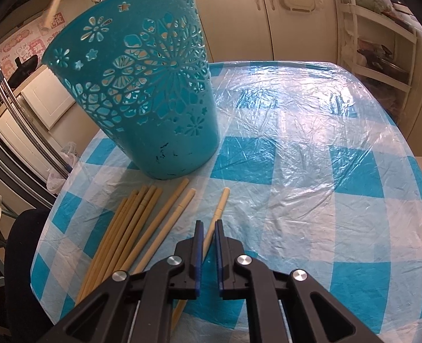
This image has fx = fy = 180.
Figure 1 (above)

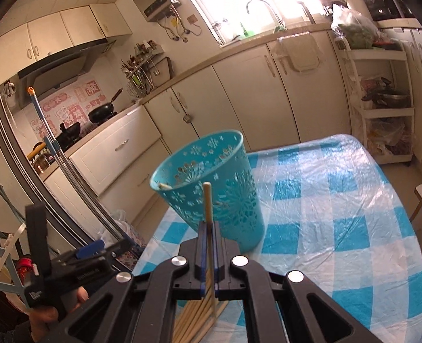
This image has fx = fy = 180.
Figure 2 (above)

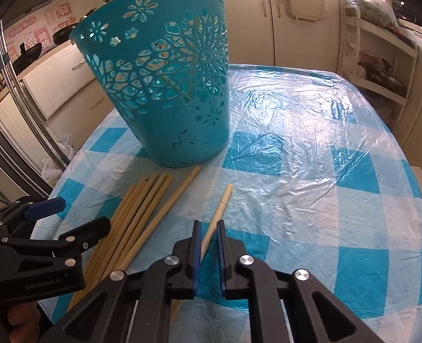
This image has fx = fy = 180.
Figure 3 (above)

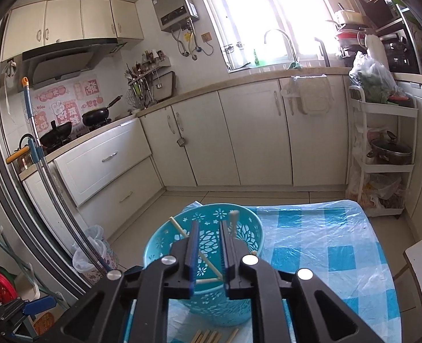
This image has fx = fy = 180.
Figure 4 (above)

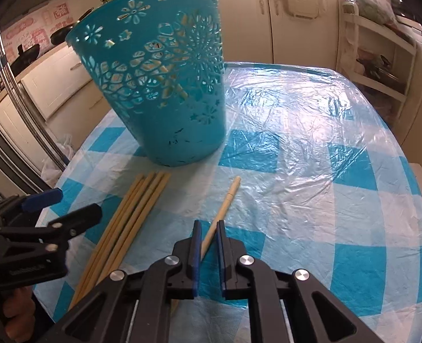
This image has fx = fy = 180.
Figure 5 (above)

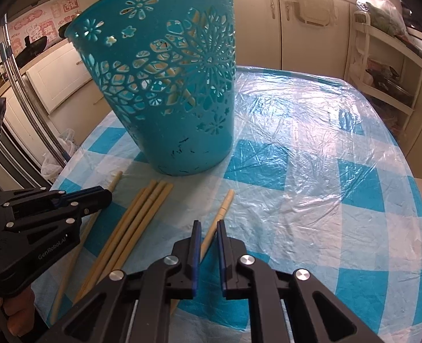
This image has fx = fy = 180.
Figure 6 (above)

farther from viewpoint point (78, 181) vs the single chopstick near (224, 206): point (78, 181)
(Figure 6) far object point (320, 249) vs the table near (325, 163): the table near (325, 163)
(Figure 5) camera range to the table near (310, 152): 15.9 cm
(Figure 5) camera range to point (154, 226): 13.8 cm
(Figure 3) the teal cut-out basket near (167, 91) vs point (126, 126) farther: point (126, 126)
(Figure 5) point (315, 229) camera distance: 11.1 cm
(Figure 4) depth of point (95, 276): 58.7 cm
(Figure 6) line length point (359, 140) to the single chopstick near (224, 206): 19.0 cm
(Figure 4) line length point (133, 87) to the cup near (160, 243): 192.4 cm
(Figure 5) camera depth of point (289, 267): 9.8 cm
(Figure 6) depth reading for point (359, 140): 16.2 cm
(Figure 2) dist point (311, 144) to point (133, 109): 133.1 cm
